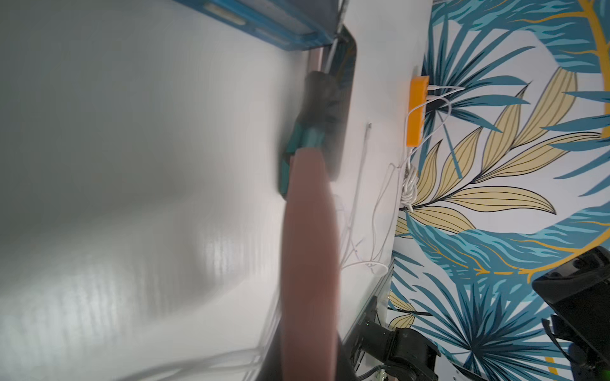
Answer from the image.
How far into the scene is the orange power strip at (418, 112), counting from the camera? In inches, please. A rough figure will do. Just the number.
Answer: 21
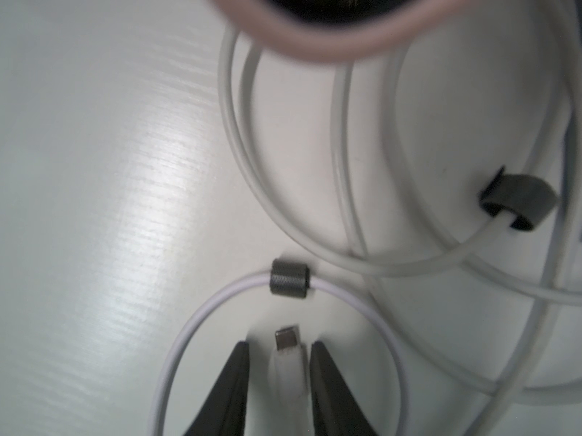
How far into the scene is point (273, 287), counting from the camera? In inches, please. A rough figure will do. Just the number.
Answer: 4
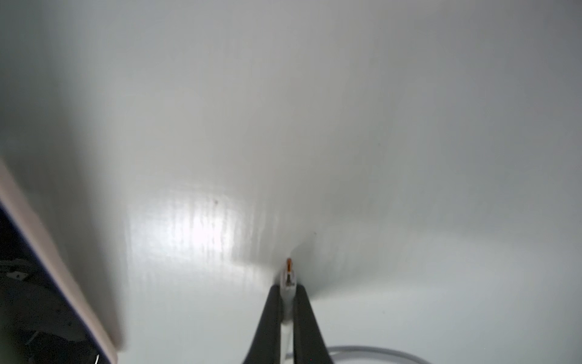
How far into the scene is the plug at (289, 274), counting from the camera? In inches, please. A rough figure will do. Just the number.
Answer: 4
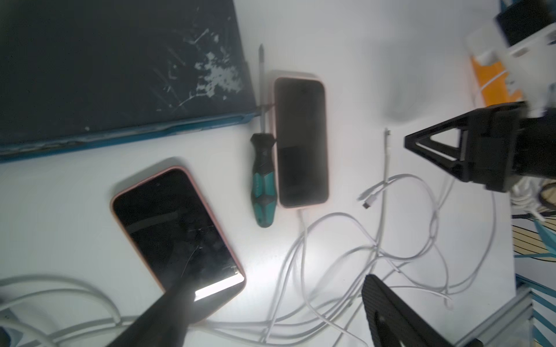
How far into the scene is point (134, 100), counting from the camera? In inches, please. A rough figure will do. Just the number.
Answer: 6
